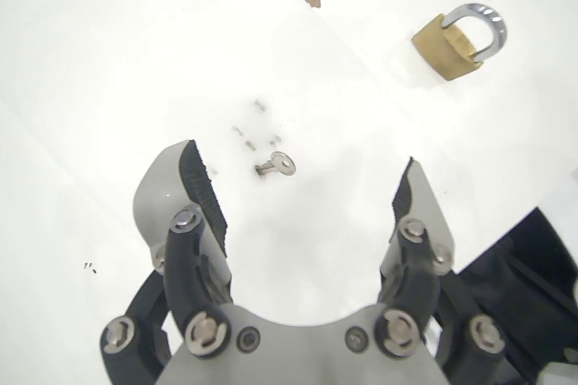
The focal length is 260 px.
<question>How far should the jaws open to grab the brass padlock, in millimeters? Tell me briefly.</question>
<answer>41 millimeters, roughly.</answer>
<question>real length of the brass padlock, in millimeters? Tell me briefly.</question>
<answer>Probably 57 millimeters.</answer>
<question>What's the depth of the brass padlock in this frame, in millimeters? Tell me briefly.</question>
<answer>I'd say 170 millimeters.</answer>
